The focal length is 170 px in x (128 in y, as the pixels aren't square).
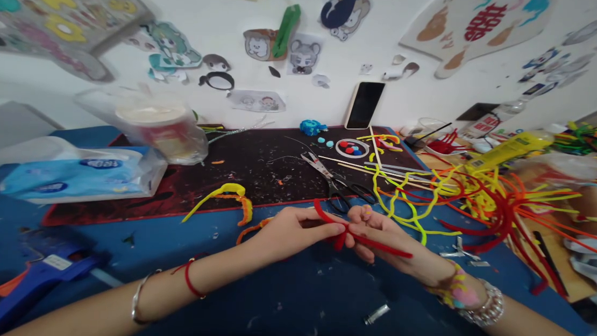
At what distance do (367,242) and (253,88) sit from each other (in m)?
0.45

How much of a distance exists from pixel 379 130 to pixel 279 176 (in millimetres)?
397

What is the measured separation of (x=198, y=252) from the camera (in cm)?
24.3

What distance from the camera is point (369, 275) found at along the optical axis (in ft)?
0.83

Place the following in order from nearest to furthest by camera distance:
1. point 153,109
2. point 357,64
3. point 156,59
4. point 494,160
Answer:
point 153,109 → point 156,59 → point 357,64 → point 494,160

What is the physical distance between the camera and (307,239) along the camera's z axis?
0.19 meters

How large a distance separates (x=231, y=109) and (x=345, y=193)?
1.297ft

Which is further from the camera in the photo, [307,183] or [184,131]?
[307,183]

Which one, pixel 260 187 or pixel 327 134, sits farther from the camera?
pixel 327 134

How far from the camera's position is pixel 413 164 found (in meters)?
0.44

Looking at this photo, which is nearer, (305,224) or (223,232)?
(305,224)

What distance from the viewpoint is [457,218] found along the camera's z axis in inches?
13.58

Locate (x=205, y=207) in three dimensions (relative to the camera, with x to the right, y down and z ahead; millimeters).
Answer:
(-156, 88, 291)

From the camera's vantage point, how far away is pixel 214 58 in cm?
32.4

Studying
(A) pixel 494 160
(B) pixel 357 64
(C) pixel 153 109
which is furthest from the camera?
(A) pixel 494 160

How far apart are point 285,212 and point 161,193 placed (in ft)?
0.77

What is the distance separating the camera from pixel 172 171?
1.077ft

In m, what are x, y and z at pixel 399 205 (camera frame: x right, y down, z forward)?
(0.205, 0.099, 0.344)

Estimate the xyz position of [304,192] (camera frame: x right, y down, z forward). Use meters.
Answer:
(0.012, 0.064, 0.334)

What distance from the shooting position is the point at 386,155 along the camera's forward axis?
443 mm

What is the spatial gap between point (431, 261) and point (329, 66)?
0.49 meters

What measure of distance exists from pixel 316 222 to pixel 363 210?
0.234ft

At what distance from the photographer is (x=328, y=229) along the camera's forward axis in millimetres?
201
